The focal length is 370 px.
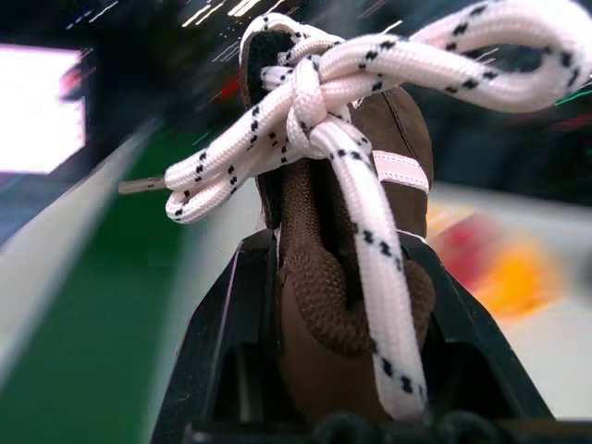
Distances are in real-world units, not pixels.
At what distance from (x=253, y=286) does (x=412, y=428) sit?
3.5 centimetres

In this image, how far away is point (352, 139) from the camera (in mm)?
61

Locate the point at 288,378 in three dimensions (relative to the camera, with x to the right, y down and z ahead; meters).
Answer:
(-0.001, 0.027, 0.063)

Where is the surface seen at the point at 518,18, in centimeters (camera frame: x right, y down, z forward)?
(3.8, -3.6, 6.2)

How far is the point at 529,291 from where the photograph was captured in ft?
1.333

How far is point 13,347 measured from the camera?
270mm

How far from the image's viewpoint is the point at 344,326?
0.191 feet

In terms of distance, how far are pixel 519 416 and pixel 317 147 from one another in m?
0.057

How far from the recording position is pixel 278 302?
0.063 metres

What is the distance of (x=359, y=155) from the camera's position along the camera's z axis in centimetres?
5.9

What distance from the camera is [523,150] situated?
0.833 metres

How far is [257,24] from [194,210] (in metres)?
0.045

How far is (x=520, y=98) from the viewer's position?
0.059 m

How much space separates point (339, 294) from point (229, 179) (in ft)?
0.107
